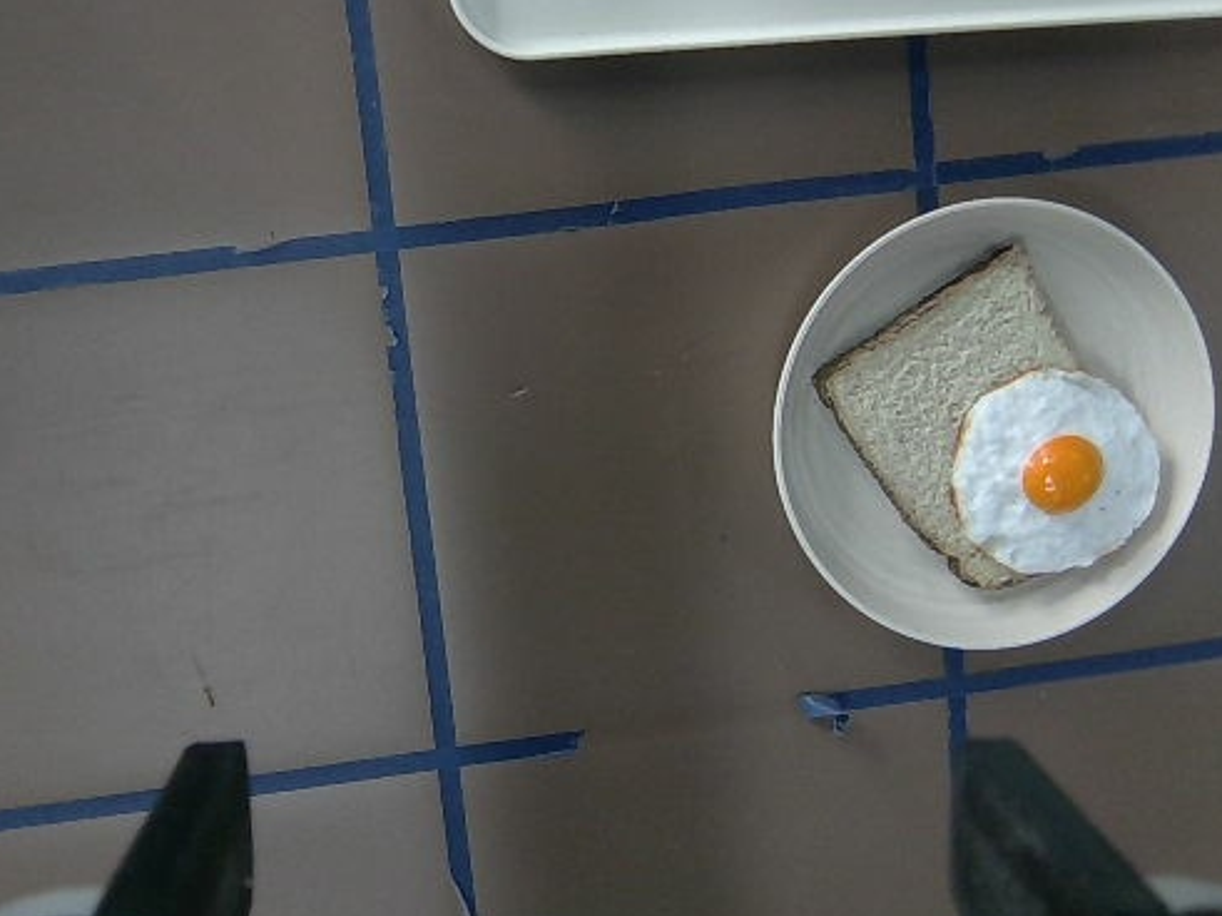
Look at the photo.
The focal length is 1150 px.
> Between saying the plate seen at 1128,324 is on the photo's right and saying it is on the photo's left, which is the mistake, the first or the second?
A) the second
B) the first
A
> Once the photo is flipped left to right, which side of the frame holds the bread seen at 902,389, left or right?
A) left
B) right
A
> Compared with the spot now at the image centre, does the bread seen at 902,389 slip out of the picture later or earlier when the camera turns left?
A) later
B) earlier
B
